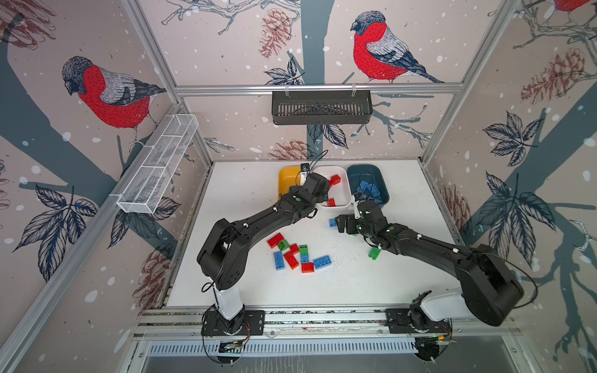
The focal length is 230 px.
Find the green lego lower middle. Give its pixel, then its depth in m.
(303, 248), 0.897 m
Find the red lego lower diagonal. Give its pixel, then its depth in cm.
(289, 257), 87.0 cm
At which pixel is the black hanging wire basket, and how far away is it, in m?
(289, 108), 0.958 m
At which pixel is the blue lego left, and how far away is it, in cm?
(279, 261), 87.0 cm
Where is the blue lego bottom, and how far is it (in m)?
(323, 261), 0.861 m
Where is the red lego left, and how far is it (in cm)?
(273, 242), 91.2 cm
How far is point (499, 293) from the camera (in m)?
0.440
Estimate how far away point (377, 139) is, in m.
1.194
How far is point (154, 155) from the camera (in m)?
0.787
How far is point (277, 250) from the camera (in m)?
0.908
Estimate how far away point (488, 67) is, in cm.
85.1
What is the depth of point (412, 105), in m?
1.041
